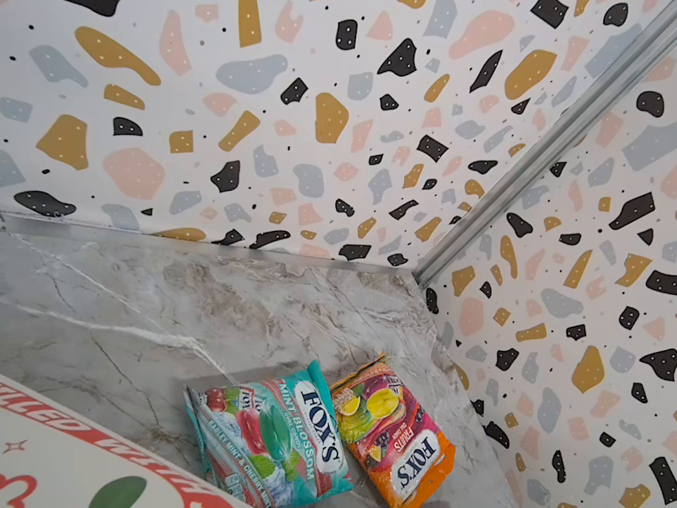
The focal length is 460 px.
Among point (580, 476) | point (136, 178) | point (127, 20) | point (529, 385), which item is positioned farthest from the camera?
point (529, 385)

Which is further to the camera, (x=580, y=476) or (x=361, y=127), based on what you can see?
(x=580, y=476)

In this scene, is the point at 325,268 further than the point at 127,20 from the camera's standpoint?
Yes

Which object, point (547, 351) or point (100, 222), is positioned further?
point (547, 351)

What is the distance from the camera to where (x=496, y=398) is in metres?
0.721

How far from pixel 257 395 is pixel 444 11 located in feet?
1.302

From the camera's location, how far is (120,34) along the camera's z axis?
41.2cm

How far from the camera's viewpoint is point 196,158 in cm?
52.1

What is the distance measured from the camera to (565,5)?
530 millimetres

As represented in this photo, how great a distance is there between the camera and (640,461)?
0.555 m

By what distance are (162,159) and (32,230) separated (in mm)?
138

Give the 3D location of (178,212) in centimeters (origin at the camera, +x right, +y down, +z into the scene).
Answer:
(-18.2, -3.9, 56.6)

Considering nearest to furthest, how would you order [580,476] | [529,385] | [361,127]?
[361,127] → [580,476] → [529,385]

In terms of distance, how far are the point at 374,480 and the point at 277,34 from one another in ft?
1.373

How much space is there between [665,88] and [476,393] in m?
0.480

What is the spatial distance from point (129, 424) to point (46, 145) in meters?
0.245

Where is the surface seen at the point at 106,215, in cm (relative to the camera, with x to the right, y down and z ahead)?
(-24.7, -3.3, 53.3)

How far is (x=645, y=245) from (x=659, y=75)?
199 millimetres

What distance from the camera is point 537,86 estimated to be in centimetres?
60.8

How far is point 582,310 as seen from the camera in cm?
63.9

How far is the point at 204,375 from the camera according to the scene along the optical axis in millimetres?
467

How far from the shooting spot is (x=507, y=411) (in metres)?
0.703

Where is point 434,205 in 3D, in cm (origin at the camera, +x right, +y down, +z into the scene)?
(15.1, -6.3, 72.4)
